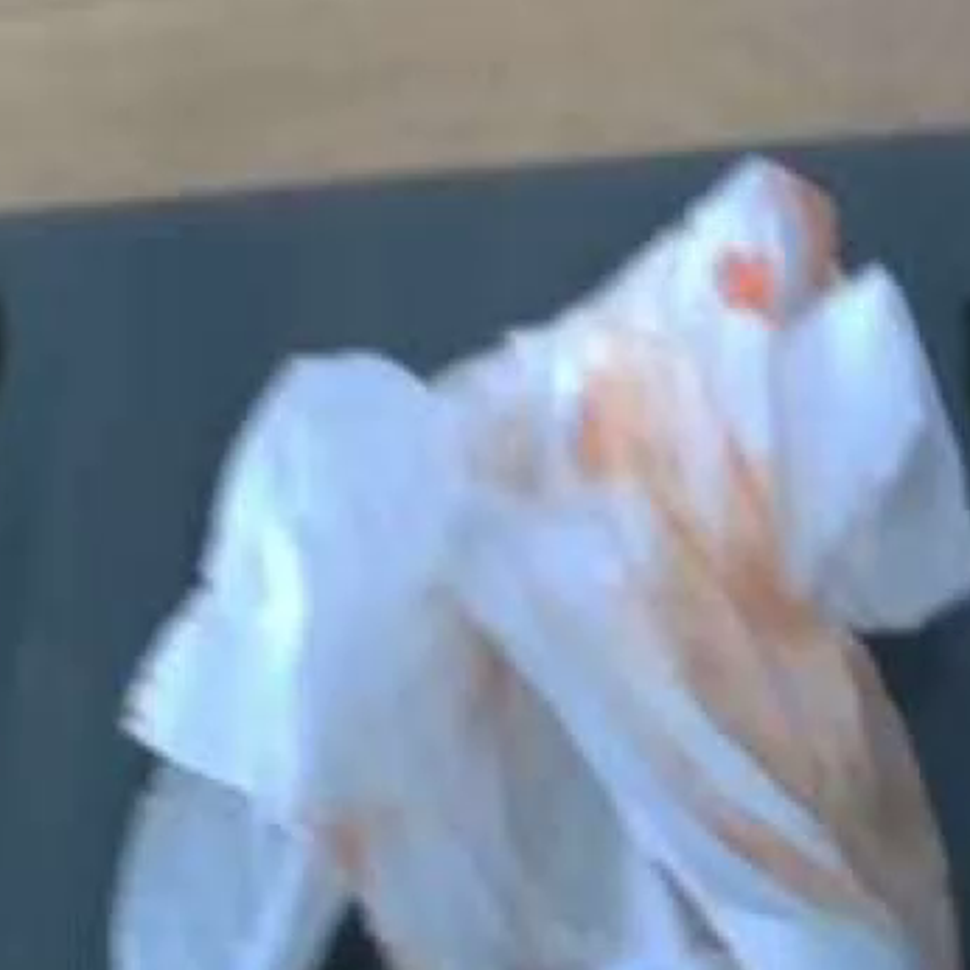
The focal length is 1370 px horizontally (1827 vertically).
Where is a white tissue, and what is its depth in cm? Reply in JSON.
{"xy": [517, 685], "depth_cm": 11.9}
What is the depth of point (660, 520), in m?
0.126
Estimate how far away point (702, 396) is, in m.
0.133
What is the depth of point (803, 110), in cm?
19.0
